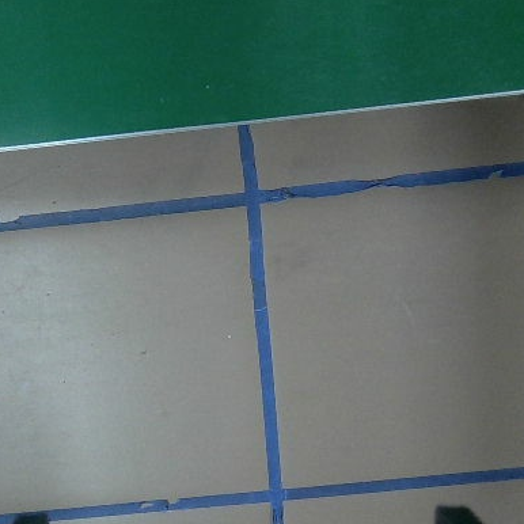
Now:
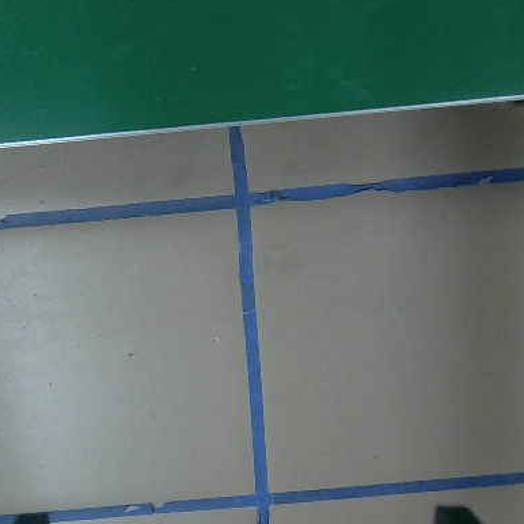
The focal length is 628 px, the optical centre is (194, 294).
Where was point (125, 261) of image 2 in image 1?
[137, 260]
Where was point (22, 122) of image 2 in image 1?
[34, 124]
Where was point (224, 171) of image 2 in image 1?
[234, 170]
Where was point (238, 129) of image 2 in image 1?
[247, 127]
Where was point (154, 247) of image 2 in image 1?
[165, 246]
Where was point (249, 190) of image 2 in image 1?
[258, 188]
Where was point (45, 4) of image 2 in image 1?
[55, 7]
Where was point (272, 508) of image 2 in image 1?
[285, 504]
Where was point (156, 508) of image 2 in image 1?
[171, 504]
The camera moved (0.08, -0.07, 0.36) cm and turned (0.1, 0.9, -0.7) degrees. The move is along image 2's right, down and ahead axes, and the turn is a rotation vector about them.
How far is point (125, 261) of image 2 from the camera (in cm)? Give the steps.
Same point in image 1: (137, 260)
Lens distortion: small
Without the rotation = (137, 260) rotated by (-0.1, -0.9, 0.7) degrees = (127, 260)
Parallax in x = 127 - 125 = 2 px, too small to triangulate
Depth ≈ 47.1 cm
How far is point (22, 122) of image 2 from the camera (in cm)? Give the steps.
Same point in image 1: (34, 124)
Lens distortion: small
Without the rotation = (34, 124) rotated by (-0.1, -0.9, 0.7) degrees = (26, 122)
Parallax in x = 26 - 22 = 4 px, too small to triangulate
Depth ≈ 38.0 cm
